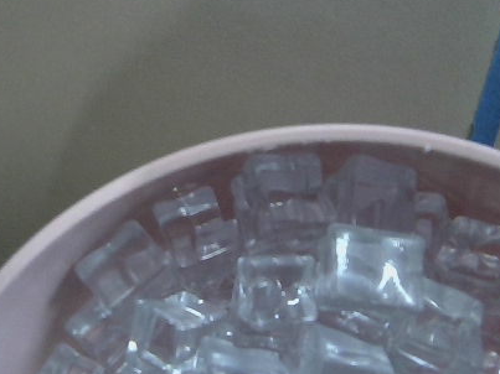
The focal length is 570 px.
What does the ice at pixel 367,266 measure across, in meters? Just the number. 0.026
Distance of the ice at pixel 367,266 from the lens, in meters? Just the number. 0.148
